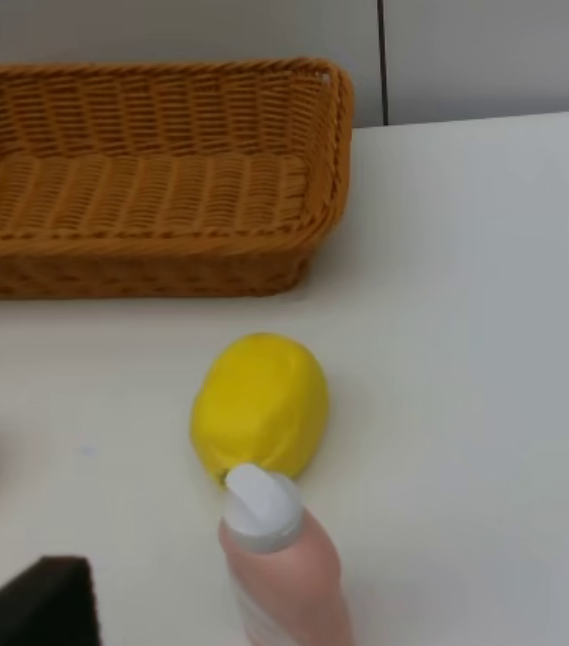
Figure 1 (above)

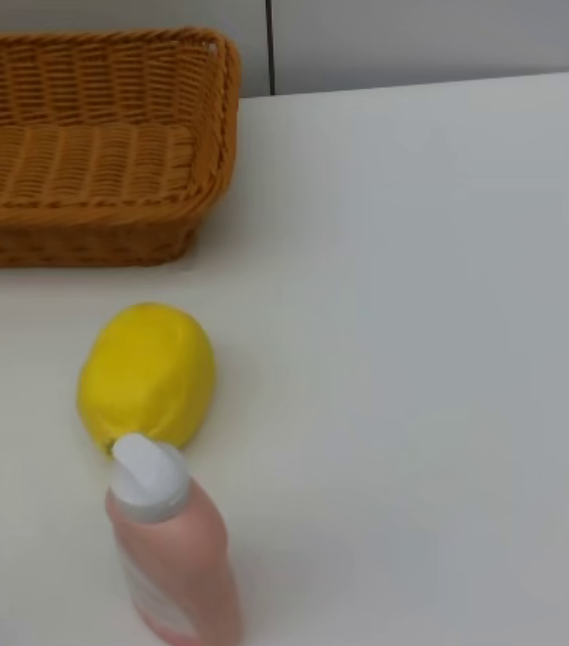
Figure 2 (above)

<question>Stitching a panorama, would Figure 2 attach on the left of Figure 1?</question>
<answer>no</answer>
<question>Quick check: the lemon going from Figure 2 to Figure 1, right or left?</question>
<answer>right</answer>
